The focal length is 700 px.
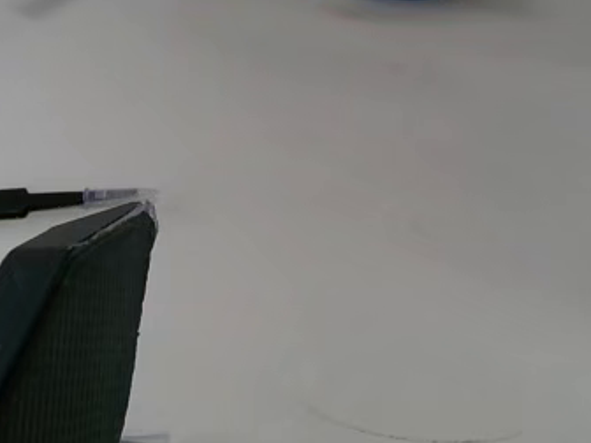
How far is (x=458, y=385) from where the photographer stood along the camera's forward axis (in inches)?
7.92

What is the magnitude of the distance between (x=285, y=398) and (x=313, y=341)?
0.018 m

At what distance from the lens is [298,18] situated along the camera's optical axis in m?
0.283

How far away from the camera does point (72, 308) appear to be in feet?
0.239

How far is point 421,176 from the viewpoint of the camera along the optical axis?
0.240 meters

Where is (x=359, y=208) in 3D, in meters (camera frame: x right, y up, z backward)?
(0.022, 0.005, -0.233)

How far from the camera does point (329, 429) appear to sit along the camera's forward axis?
0.195 metres

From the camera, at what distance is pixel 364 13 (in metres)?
0.283

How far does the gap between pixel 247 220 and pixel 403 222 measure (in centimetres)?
5.2

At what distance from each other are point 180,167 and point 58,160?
0.043m

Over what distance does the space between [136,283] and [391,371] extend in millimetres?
123

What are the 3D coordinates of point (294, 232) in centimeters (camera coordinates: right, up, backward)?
(0.0, -0.3, -22.8)

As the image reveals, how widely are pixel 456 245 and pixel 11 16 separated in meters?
0.207

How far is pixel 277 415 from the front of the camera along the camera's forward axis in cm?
19.7

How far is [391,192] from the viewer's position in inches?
9.30

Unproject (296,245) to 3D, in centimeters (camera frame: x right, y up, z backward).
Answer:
(0.0, -0.7, -22.6)

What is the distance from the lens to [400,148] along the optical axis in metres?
0.246
